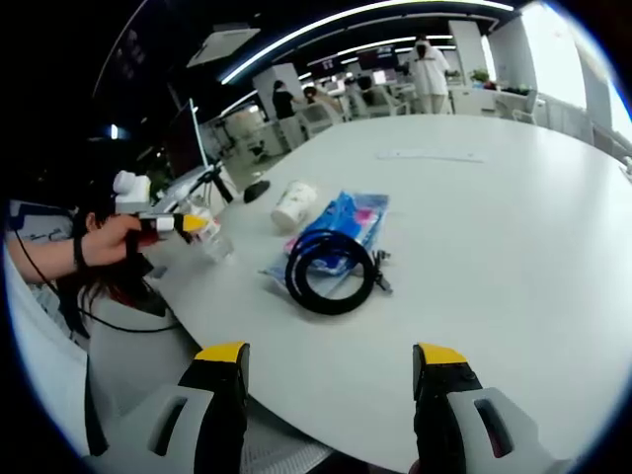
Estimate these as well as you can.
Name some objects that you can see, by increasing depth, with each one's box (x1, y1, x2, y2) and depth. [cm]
- coiled black cable: [285, 229, 391, 315], 27.1 cm
- blue plastic package: [263, 192, 388, 294], 32.3 cm
- clear plastic bottle: [176, 188, 234, 262], 36.2 cm
- white paper cup: [271, 181, 317, 231], 37.4 cm
- white ruler: [376, 149, 484, 163], 50.1 cm
- black monitor: [163, 100, 209, 179], 52.5 cm
- black computer mouse: [243, 180, 271, 203], 57.9 cm
- white office chair: [363, 86, 410, 118], 214.8 cm
- white office chair: [297, 101, 343, 139], 253.2 cm

